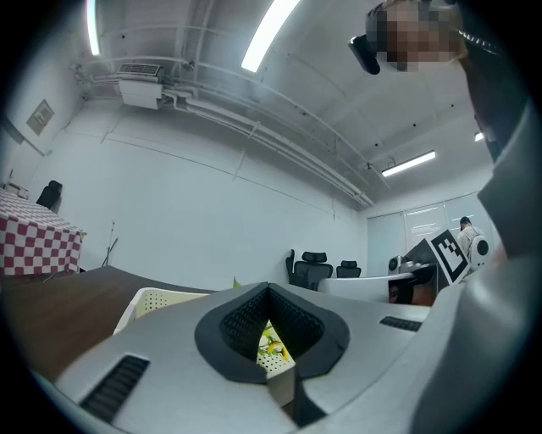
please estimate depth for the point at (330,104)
1.85 m
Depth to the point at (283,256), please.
2.05 m
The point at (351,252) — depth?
2.91 m
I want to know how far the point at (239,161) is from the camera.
2.01 m
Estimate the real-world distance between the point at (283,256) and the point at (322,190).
1.81 m
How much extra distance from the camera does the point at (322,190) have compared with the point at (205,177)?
1.14 m
